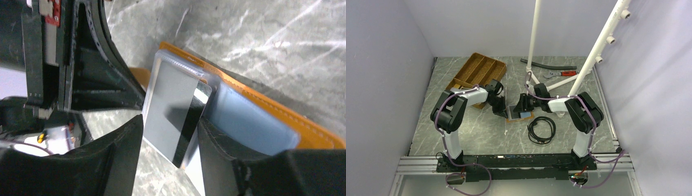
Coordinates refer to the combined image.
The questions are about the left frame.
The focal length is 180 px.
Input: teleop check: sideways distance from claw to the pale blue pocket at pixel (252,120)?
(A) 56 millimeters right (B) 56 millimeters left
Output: (A) 56 millimeters right
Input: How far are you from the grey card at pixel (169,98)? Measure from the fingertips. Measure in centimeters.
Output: 2.1 centimeters
